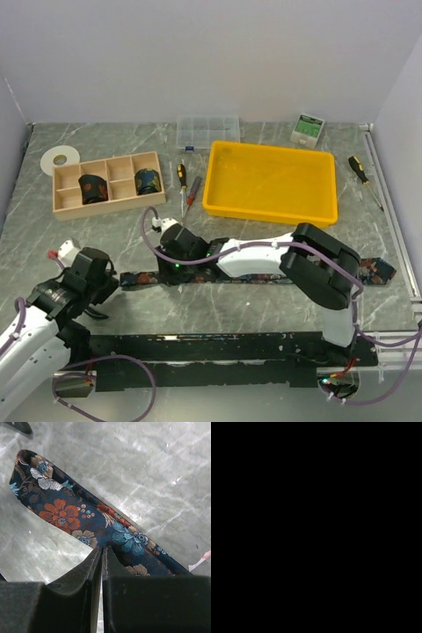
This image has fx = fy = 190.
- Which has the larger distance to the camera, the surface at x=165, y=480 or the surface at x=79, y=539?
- the surface at x=79, y=539
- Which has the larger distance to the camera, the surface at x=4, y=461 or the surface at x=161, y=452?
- the surface at x=4, y=461
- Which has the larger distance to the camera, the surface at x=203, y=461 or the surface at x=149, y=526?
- the surface at x=149, y=526
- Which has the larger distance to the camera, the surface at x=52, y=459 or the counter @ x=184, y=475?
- the surface at x=52, y=459
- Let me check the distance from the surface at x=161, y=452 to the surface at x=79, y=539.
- 8.8 cm
